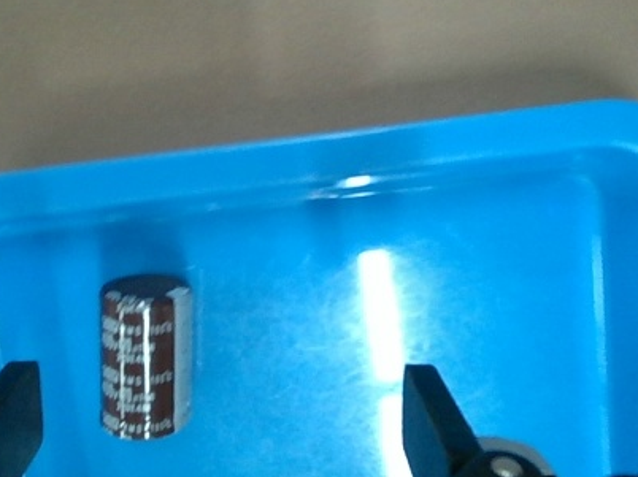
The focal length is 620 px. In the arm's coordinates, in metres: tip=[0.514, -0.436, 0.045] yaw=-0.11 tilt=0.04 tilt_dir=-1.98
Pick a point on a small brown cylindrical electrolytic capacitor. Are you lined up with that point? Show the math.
Small brown cylindrical electrolytic capacitor: pixel (148, 308)
Going straight down, the gripper lands at: (233, 321)
Error right in the image ≈ -0.024 m
Error up in the image ≈ 0.015 m
Image right, in the arm's axes = (cos(yaw), sin(yaw)) = (cos(-0.11), sin(-0.11)) = (0.994, -0.110)
Image up, in the arm's axes = (-sin(yaw), cos(yaw)) = (0.110, 0.994)
Move = error right × image right + error up × image up = -0.024 × (0.994, -0.110) + 0.015 × (0.110, 0.994) = (-0.022, 0.018) m
New position = tip + move = (0.514, -0.436) + (-0.022, 0.018) = (0.492, -0.418) m
Distance to move = √((-0.022)² + 0.018²) = 0.028 m
Lined up (within 0.02 m)? 0.028 ≥ 0.02, so no
